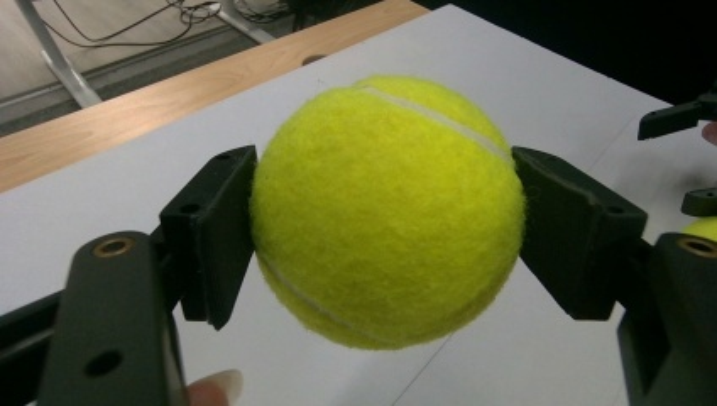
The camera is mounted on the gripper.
[request] is point 354,175 closer than 100 millimetres to the camera
A) Yes
B) No
[reply] A) Yes
[request] In this image, is point 335,281 over 50 millimetres away from the camera?
A) No
B) Yes
[reply] B) Yes
[request] Can you tell me whether point 153,68 or point 100,156 is closer to the camera?
A) point 153,68
B) point 100,156
[reply] B) point 100,156
